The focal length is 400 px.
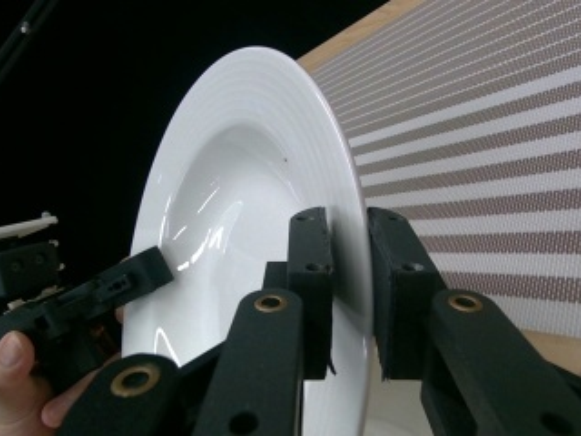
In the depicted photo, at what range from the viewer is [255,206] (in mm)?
195

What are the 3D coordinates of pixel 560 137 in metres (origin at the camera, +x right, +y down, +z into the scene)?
(0.143, -0.043, 0.200)

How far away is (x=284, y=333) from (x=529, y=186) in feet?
0.634

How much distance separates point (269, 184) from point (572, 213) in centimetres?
14.3

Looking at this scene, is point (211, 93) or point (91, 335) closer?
point (211, 93)

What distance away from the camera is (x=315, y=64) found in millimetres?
528

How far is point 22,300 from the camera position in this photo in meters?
0.277

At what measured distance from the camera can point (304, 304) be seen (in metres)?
0.075

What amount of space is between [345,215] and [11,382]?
0.781ft

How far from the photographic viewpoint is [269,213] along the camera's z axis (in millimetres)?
185

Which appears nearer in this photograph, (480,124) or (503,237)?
(503,237)

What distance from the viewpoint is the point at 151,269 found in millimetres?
233

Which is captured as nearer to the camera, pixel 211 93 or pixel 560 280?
pixel 560 280

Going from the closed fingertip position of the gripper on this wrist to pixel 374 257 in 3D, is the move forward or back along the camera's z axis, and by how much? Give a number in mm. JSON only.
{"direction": "back", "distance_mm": 27}

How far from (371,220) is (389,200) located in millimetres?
199

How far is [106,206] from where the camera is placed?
116.6 centimetres

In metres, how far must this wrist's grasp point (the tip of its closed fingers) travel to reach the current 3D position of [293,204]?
0.058

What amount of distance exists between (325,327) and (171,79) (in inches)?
47.41

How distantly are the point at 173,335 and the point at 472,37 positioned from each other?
299 millimetres

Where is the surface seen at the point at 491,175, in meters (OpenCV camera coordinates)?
(0.118, -0.025, 0.224)

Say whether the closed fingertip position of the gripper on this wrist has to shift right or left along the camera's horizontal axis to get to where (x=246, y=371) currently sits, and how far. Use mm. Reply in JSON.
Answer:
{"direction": "left", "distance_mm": 21}

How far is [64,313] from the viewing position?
0.764ft

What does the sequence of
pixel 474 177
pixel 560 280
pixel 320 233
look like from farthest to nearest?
pixel 474 177, pixel 560 280, pixel 320 233

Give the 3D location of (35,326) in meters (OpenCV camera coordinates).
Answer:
(-0.146, 0.062, 0.234)

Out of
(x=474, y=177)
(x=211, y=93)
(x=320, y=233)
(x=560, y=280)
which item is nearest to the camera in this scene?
(x=320, y=233)

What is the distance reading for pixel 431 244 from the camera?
23.6cm

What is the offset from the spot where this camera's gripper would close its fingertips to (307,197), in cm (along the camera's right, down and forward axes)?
(-1.0, -1.3, 1.9)
